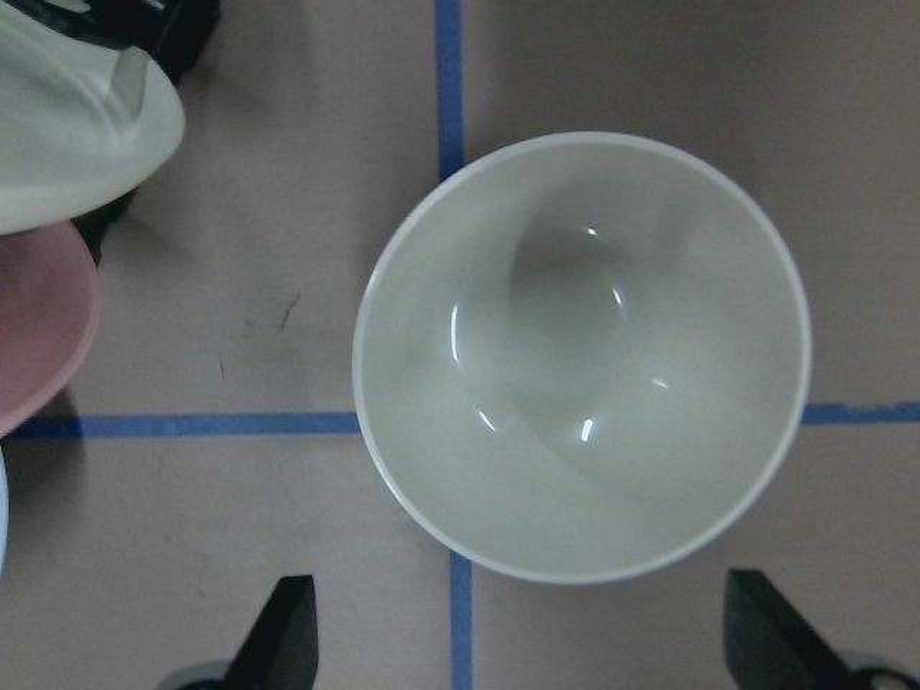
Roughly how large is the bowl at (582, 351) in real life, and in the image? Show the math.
True span ≈ 15.4 cm
Edges: (352, 357), (810, 357)
Span in pixels = 810 - 352 = 458 px
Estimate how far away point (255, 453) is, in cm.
28.8
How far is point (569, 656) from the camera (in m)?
0.322
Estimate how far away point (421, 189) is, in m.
0.264
